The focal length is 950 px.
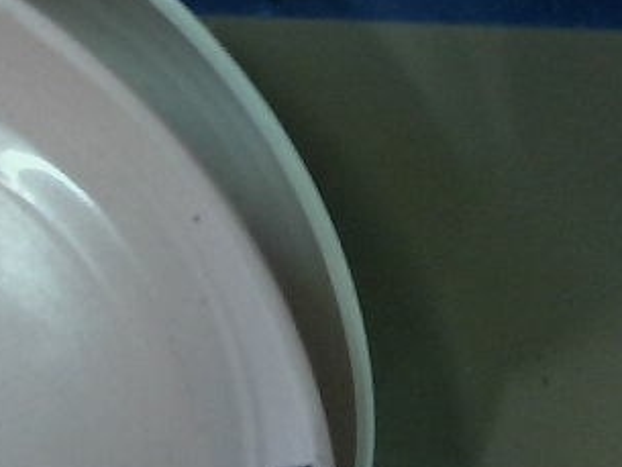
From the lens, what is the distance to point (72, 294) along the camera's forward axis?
187mm

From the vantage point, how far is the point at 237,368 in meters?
0.18

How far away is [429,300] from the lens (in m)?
0.18

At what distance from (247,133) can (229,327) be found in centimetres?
3.6

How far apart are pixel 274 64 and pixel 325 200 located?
28 mm

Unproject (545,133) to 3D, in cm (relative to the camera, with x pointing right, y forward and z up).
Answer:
(4.1, 16.9, 1.8)

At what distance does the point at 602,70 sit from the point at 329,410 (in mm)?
79

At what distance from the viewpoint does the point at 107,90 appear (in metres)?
0.16

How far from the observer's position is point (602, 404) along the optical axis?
18.5 centimetres

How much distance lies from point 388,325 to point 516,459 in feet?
0.12

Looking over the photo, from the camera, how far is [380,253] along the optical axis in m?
0.18

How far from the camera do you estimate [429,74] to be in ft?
0.56

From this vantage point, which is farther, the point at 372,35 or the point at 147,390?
the point at 147,390

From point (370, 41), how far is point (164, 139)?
4.1 cm

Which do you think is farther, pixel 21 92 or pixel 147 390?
pixel 147 390

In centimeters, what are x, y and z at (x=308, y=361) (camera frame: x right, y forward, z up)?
(0.0, 17.8, -2.4)

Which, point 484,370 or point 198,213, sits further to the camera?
point 484,370

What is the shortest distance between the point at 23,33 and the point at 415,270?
0.275 ft

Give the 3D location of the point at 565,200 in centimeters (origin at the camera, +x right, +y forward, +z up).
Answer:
(4.5, 17.2, 0.6)

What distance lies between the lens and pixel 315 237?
0.17 m

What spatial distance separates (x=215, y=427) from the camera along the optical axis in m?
0.18
